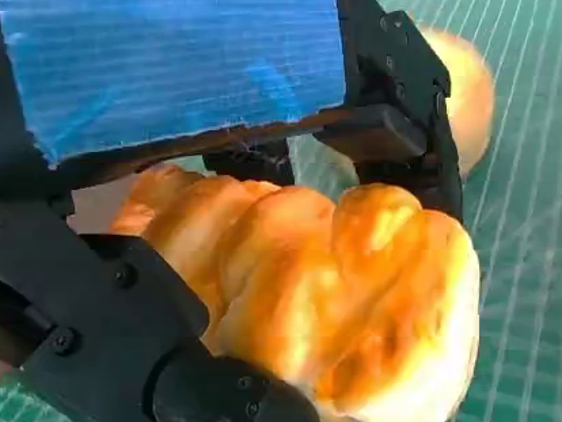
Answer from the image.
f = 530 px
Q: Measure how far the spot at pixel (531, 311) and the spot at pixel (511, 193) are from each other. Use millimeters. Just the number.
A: 56
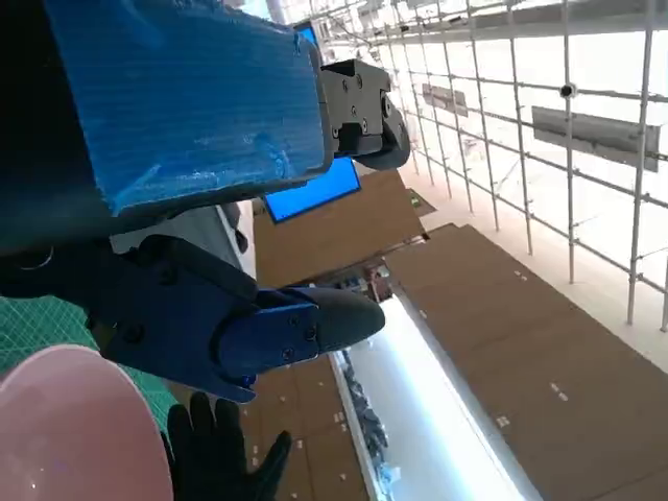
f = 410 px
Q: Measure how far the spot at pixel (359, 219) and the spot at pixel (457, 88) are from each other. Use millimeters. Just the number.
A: 1620
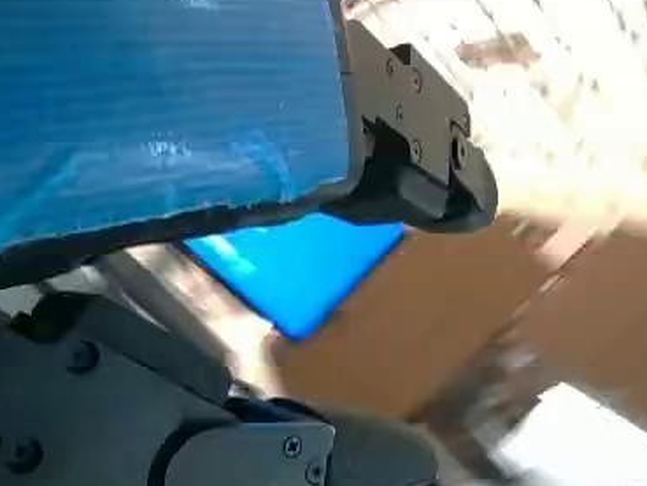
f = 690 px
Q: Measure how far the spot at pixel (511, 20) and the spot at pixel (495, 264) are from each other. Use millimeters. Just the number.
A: 1375
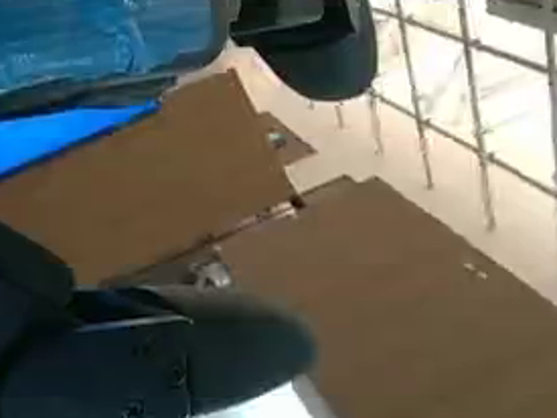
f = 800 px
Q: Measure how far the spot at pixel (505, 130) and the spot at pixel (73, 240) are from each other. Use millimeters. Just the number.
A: 2136
